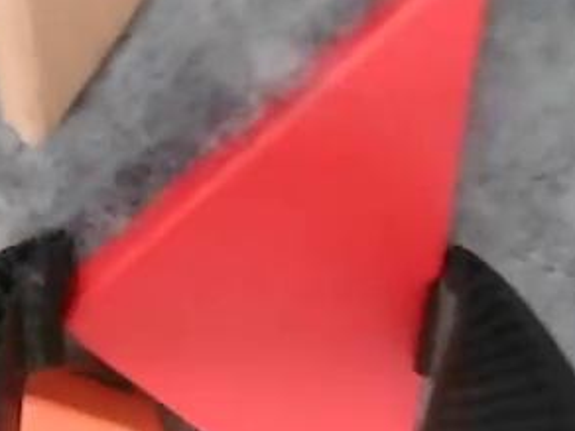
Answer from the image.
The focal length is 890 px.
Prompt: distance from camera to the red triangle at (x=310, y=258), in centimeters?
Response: About 12.0 cm

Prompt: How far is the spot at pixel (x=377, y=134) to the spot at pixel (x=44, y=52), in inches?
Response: About 1.7 in

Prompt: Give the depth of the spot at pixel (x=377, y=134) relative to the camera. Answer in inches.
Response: About 4.5 in

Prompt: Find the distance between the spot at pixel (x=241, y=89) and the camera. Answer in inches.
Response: About 4.5 in

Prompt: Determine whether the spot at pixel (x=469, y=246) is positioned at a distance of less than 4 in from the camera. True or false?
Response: False

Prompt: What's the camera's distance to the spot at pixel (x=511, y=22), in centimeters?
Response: About 11.6 cm

